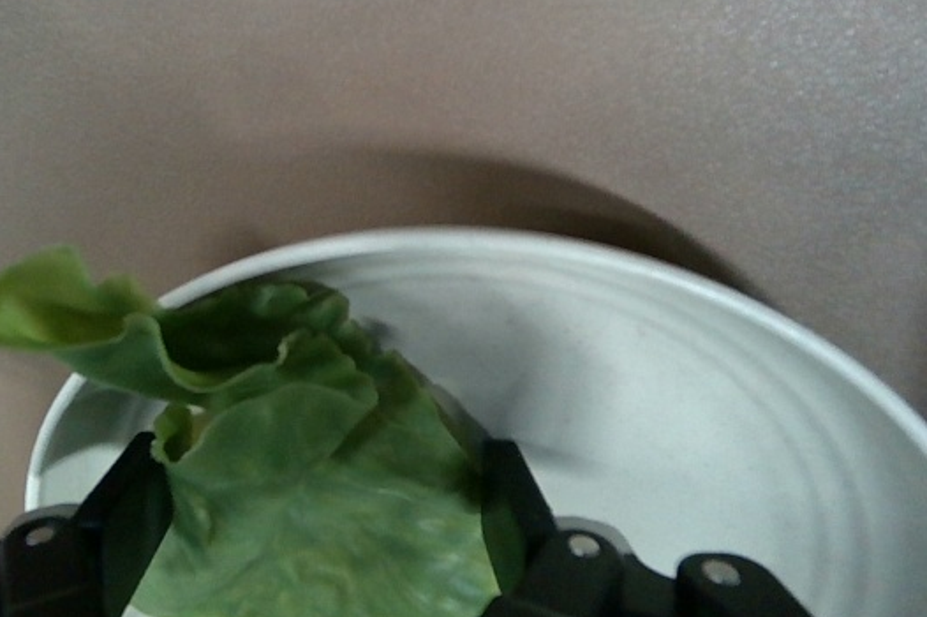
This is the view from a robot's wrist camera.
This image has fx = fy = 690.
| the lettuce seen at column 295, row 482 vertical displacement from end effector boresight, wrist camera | Up: 0.7 inches |
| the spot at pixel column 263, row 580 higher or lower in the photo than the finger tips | Lower |
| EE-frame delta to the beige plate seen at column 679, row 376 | Right: 2.8 inches; up: 1.4 inches; back: 1.2 inches |
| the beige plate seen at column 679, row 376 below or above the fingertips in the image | Above |
